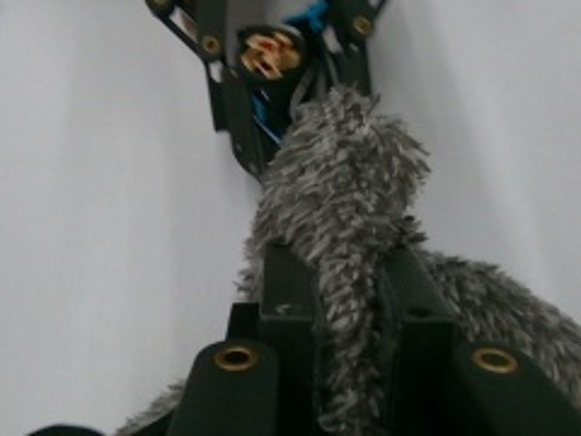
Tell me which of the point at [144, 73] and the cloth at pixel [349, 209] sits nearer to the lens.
cloth at pixel [349, 209]
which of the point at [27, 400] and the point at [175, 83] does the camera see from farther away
point at [175, 83]
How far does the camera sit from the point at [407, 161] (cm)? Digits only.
11
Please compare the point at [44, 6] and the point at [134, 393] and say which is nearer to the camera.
point at [134, 393]
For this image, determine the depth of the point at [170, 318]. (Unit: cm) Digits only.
20
